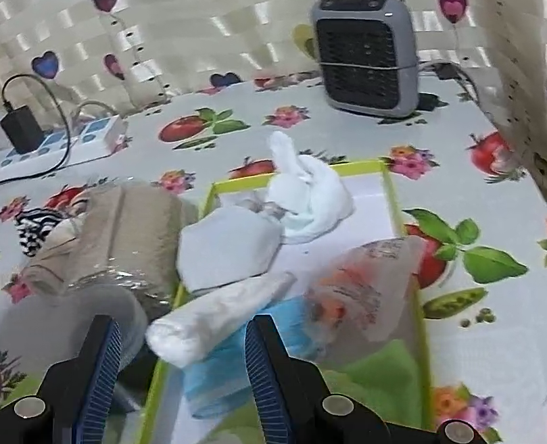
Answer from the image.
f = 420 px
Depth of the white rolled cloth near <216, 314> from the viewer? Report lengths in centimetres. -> 22.0
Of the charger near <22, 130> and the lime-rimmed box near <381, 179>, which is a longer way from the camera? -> charger
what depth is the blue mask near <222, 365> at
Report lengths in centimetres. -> 22.3
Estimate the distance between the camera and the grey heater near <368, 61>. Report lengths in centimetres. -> 40.7
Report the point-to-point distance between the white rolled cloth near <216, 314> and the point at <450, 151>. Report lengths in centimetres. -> 29.1
